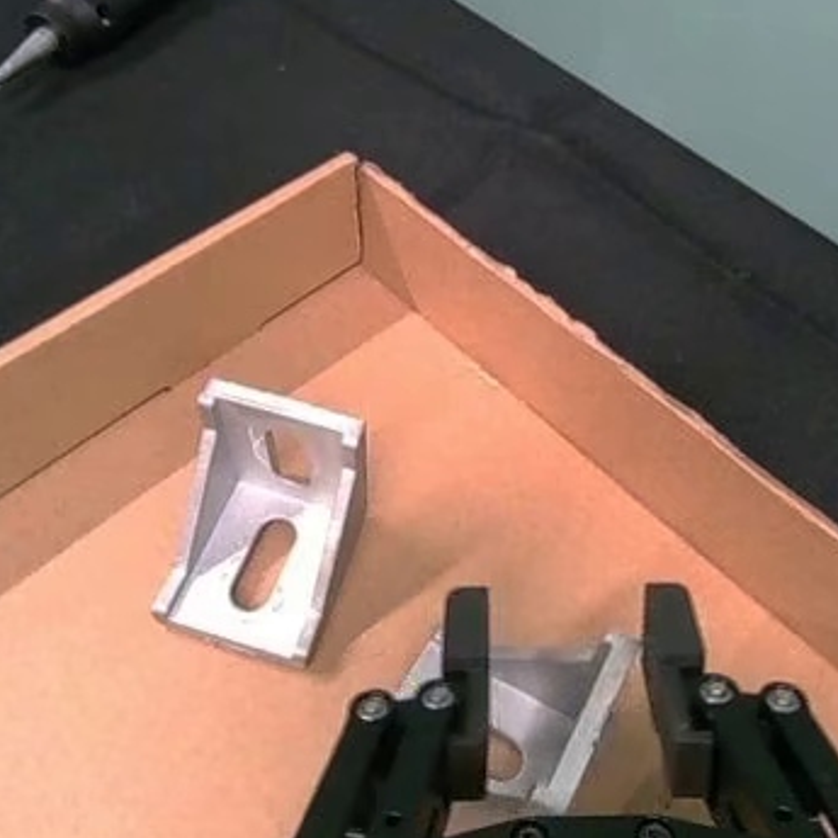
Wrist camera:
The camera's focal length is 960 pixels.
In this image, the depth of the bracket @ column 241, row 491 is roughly 0.222 meters.
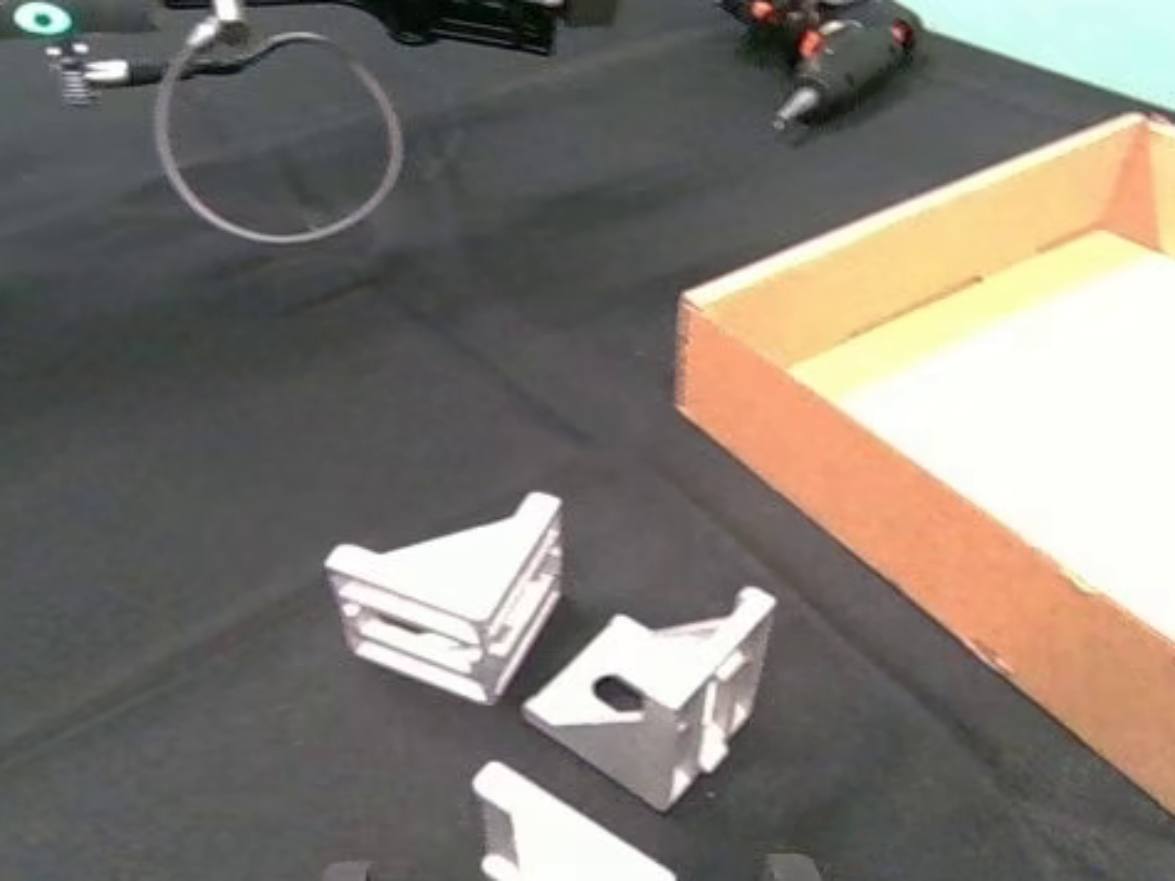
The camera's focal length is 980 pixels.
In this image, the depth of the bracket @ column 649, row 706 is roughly 0.184 meters.
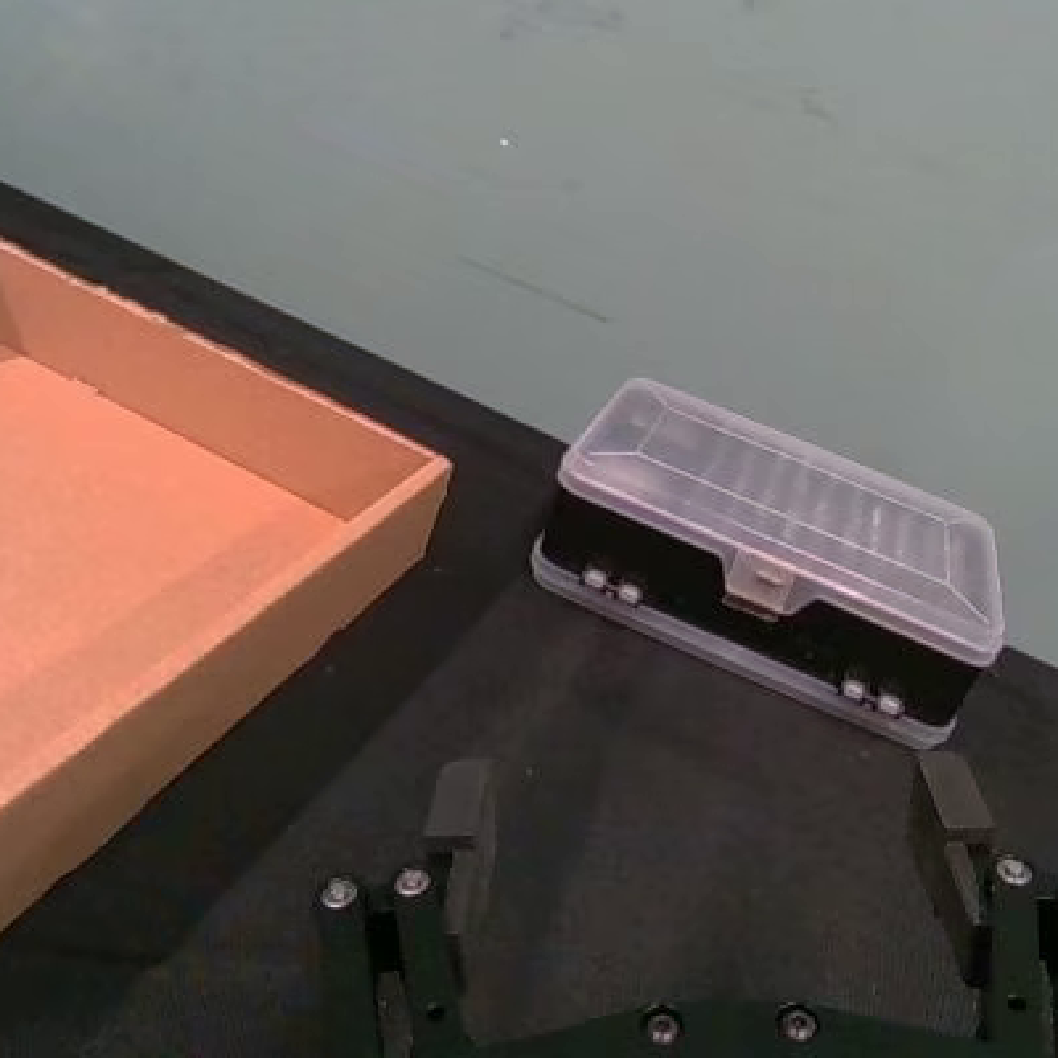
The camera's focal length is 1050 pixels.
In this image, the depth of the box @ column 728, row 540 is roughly 0.343 meters.
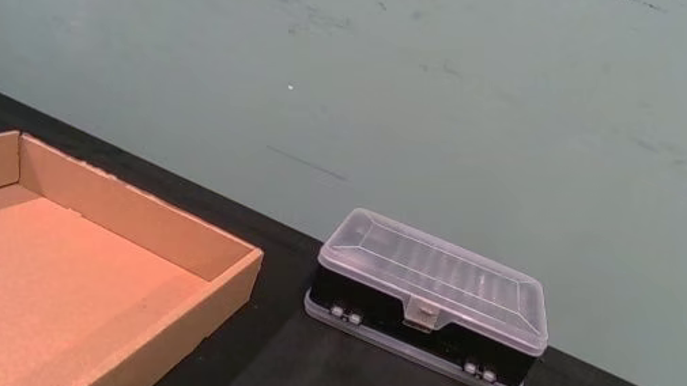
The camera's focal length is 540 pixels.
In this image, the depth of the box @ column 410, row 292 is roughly 0.343 meters.
